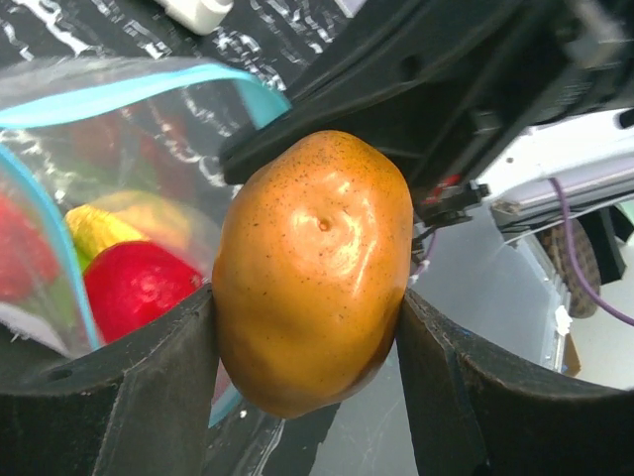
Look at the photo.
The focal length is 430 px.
[request] Along the viewing direction, how far away is point [292, 255]?
[reply] 10.6 cm
[request] What depth would a depth sensor at the camera report for point [416, 410]?
[reply] 10.7 cm
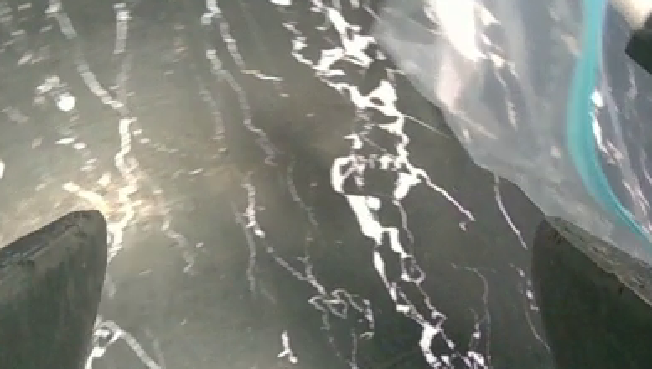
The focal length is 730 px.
[request] Along the viewing direction, how far away is point [465, 195]?
[reply] 42.8 cm
[request] What depth would a depth sensor at the camera report for point [161, 83]?
[reply] 37.2 cm
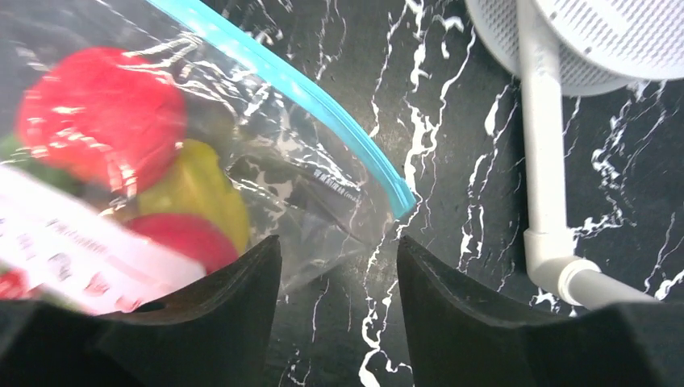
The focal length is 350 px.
[request] Along the viewing direction, how far away is point [390, 264]?
[reply] 28.1 cm
[request] What depth would a depth sensor at the camera report for point [505, 222]?
[reply] 28.6 cm
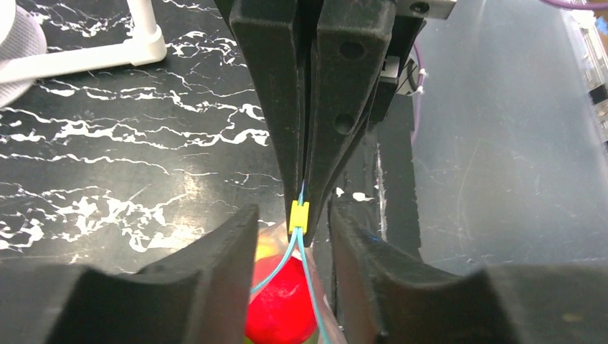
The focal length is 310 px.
[request] Along the viewing direction, how far away is point [247, 63]?
[reply] 11.0 cm
[request] What depth would a depth sensor at the camera report for point [322, 231]?
[reply] 40.4 cm
